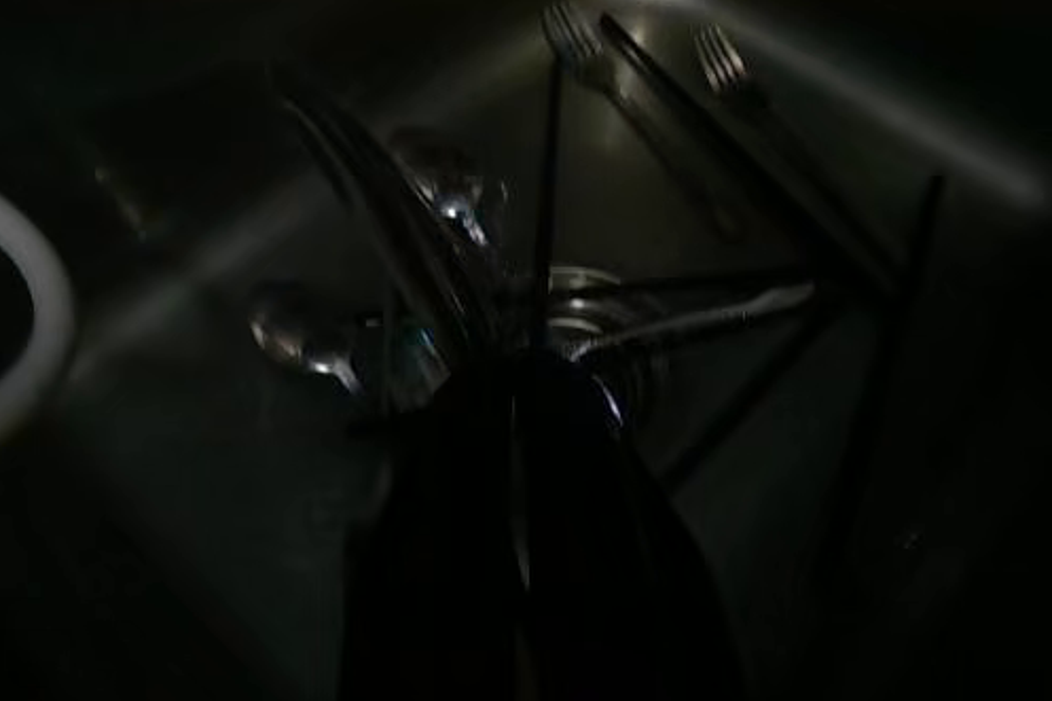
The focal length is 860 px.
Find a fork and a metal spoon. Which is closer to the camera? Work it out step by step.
Fork: pixel (572, 39), depth ≈ 48.0 cm
Metal spoon: pixel (295, 331), depth ≈ 38.2 cm
Comparison: 38.2 < 48.0
Closer to the camera: metal spoon
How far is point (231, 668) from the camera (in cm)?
30.5
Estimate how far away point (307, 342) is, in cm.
37.9
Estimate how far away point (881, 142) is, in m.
0.448
